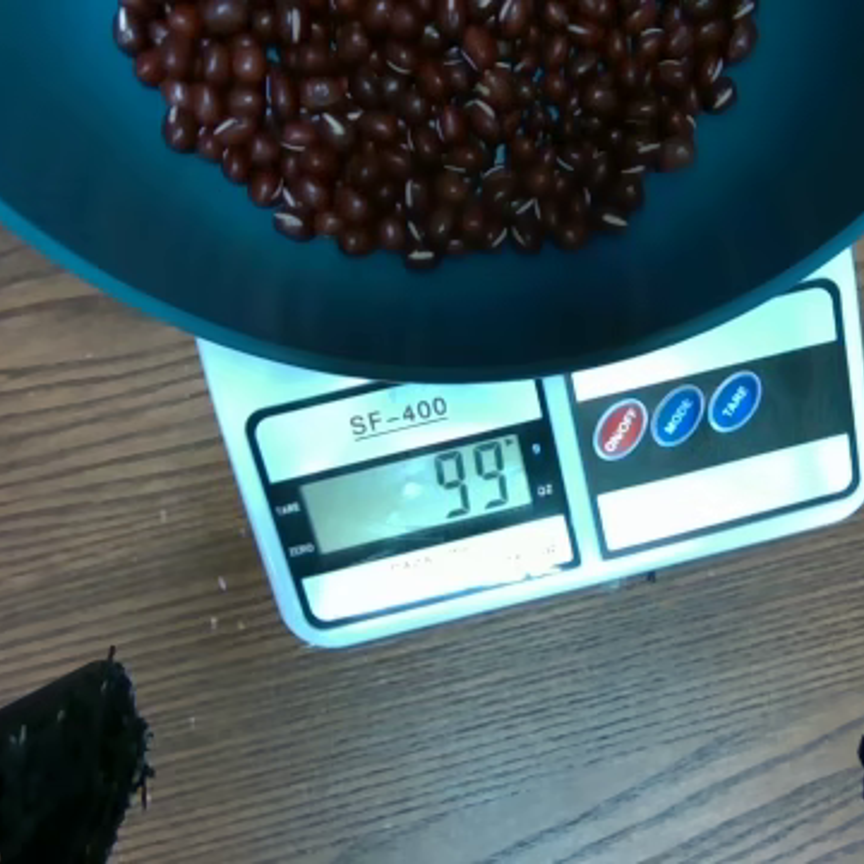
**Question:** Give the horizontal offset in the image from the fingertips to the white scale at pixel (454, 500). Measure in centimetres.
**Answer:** That's 1.6 cm left.

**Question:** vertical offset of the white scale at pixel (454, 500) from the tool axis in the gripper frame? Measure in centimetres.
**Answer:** For the arm to point straight at the white scale at pixel (454, 500), its up/down shift in gripper coordinates is 2.4 cm down.

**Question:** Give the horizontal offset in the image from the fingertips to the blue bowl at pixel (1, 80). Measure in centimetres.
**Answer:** That's 7.5 cm left.

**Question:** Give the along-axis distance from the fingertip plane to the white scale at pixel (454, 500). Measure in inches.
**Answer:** The white scale at pixel (454, 500) is 3.5 in ahead.

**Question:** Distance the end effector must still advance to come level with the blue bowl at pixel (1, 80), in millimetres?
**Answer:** Around 52 mm forward.

